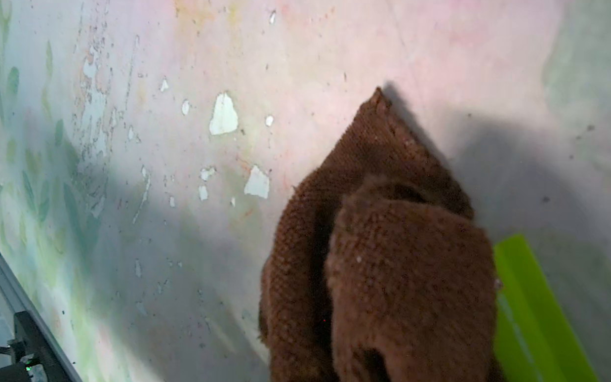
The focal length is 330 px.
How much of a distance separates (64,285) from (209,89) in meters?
0.269

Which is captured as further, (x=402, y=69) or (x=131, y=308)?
(x=131, y=308)

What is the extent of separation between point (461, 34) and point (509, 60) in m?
0.015

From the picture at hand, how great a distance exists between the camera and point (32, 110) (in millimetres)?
360

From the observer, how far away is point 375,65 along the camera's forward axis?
0.342ft

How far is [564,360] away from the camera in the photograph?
67 mm

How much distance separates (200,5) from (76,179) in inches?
7.54

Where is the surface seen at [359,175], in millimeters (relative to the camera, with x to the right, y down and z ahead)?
(17, -4, 97)

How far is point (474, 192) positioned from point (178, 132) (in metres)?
0.153

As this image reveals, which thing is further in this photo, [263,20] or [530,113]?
[263,20]

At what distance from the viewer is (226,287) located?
0.545 feet

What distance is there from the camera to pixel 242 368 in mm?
162

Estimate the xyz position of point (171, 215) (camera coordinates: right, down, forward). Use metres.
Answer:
(-0.069, 0.013, 0.199)

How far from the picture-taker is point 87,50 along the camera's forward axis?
264 millimetres

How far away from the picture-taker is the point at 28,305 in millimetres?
428

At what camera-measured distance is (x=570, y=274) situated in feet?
0.220

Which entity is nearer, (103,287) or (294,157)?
(294,157)
